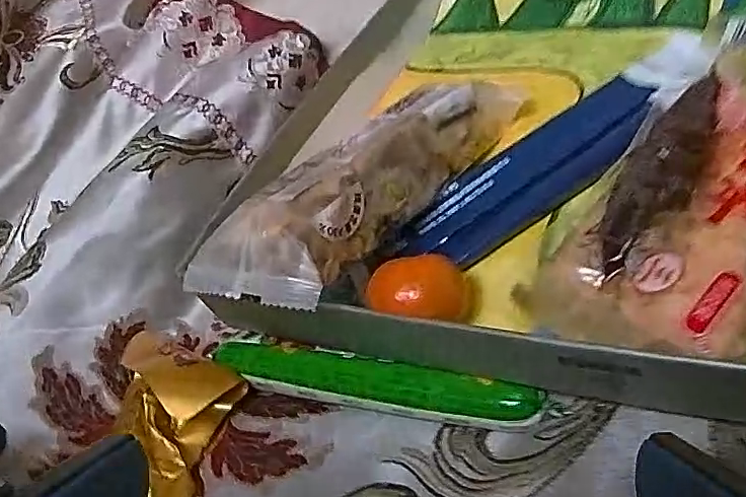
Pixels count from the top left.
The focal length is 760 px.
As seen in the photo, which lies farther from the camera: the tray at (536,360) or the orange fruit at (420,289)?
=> orange fruit
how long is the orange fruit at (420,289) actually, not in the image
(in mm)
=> 35
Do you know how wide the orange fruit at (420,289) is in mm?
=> 21
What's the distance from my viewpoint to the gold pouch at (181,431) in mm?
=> 277
